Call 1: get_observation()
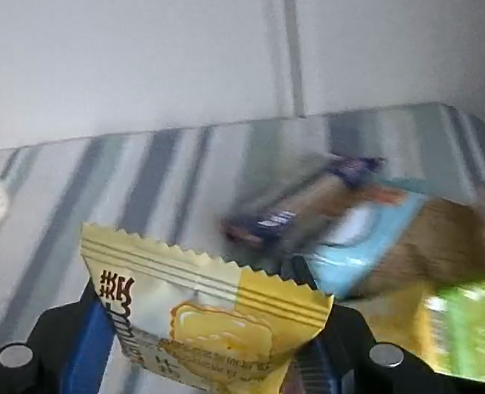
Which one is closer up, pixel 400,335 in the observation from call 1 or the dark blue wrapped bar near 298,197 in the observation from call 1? Pixel 400,335 in the observation from call 1
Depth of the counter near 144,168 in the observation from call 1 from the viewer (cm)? About 39.8 cm
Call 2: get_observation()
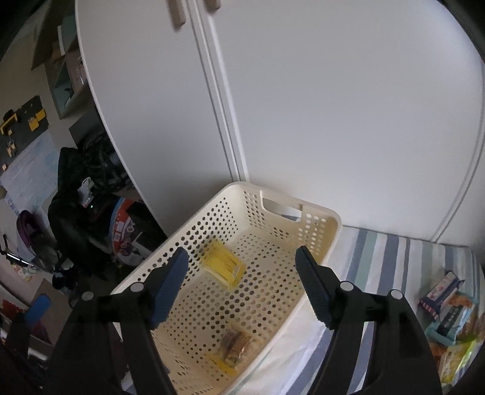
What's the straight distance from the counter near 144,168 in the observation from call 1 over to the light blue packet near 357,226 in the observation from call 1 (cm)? About 21.3 cm
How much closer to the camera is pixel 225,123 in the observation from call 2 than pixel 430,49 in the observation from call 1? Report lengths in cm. 8.9 cm
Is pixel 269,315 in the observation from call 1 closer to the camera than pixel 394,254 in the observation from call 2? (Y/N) Y
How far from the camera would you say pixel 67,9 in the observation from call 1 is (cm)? About 34.5 cm
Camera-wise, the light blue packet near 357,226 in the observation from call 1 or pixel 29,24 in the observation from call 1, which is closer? The light blue packet near 357,226 in the observation from call 1
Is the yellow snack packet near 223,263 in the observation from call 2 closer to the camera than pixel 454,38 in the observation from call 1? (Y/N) Y
